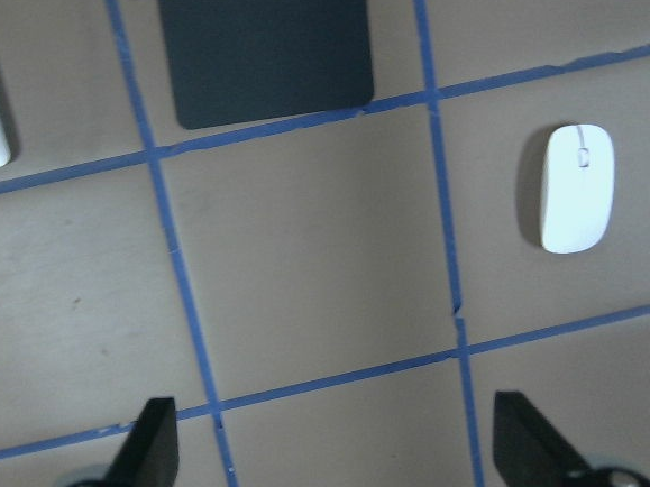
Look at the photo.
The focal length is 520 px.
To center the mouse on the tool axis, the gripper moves 23 cm to the right and 7 cm up.
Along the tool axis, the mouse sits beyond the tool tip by 28 cm.
